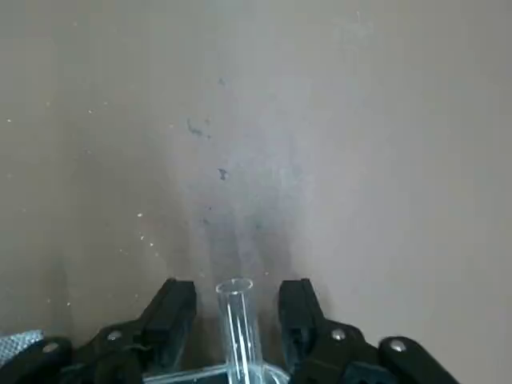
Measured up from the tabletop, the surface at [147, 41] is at 0.0 cm.
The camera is 19.4 cm above the tabletop.
